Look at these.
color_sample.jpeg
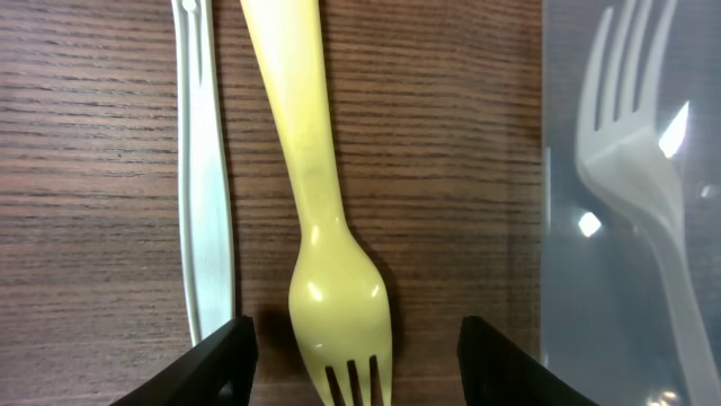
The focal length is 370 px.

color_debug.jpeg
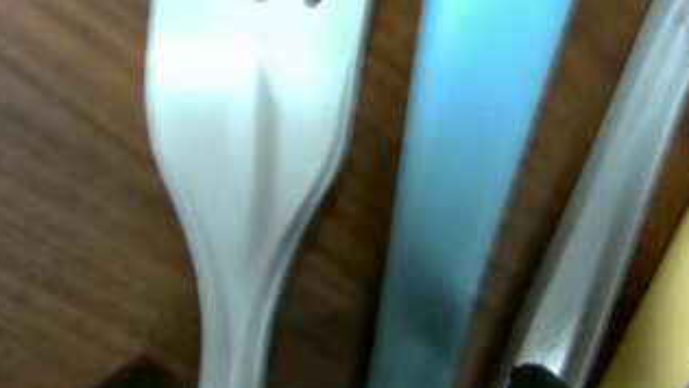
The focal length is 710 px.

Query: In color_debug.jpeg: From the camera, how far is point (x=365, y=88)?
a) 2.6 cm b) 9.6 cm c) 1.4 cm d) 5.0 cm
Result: b
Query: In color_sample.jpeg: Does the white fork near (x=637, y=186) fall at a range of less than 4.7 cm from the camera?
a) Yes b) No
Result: b
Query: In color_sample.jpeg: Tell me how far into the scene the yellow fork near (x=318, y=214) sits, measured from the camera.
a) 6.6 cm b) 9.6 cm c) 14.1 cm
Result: b
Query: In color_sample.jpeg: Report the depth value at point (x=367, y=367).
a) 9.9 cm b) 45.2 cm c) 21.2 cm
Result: a
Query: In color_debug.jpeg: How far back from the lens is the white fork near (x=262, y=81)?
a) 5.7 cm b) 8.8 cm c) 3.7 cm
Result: b
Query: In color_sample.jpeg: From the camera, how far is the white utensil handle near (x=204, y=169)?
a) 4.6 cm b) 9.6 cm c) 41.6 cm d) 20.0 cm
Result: b
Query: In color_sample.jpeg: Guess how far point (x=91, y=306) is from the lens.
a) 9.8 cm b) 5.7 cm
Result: a
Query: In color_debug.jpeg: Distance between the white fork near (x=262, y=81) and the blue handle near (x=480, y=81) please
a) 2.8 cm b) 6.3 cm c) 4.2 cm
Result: a
